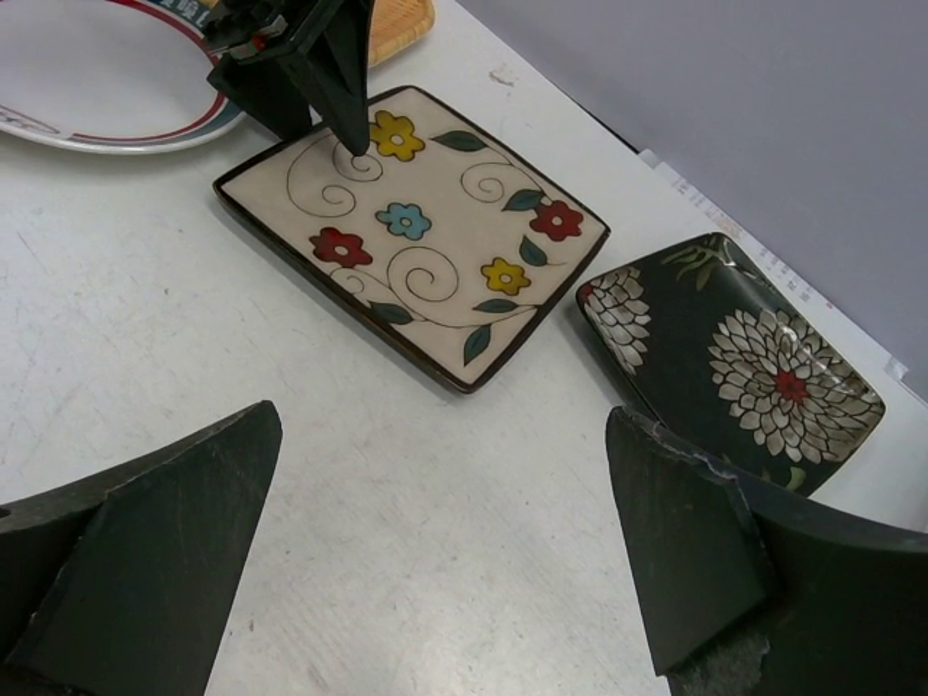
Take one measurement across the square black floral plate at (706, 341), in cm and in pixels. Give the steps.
Real size: about 19.5 cm
Edge pixels: (632, 264), (831, 473)
Size in pixels = sqrt((831 - 632)^2 + (473 - 264)^2) = 289 px
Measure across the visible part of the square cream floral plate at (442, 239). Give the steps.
Real size: about 20.9 cm
Edge pixels: (310, 134), (541, 318)
Size in pixels = sqrt((541 - 310)^2 + (318 - 134)^2) = 295 px
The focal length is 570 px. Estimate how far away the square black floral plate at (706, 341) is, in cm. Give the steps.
Distance from the camera = focal length * real size / size in pixels = 570 * 19.5 / 289 = 38.5 cm
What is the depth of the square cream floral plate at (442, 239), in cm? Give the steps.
Distance from the camera = focal length * real size / size in pixels = 570 * 20.9 / 295 = 40.4 cm
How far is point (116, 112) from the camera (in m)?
0.373
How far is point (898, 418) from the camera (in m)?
0.462
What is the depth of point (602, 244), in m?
0.433
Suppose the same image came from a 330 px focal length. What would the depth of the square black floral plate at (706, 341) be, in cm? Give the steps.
Distance from the camera = focal length * real size / size in pixels = 330 * 19.5 / 289 = 22.3 cm
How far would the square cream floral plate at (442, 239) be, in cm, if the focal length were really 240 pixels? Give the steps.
Distance from the camera = focal length * real size / size in pixels = 240 * 20.9 / 295 = 17.0 cm
